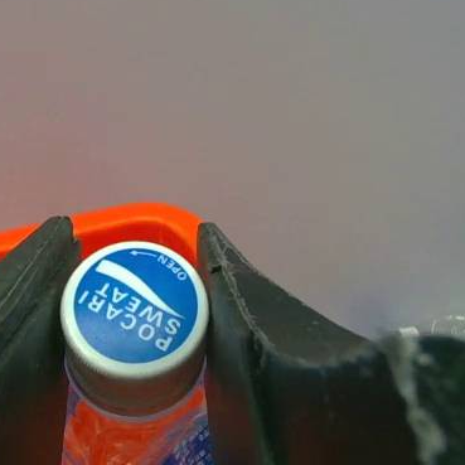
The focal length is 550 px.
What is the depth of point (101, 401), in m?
0.10
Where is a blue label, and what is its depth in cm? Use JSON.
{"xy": [136, 300], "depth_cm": 10.4}
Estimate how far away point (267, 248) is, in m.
0.57
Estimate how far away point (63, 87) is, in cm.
42.8
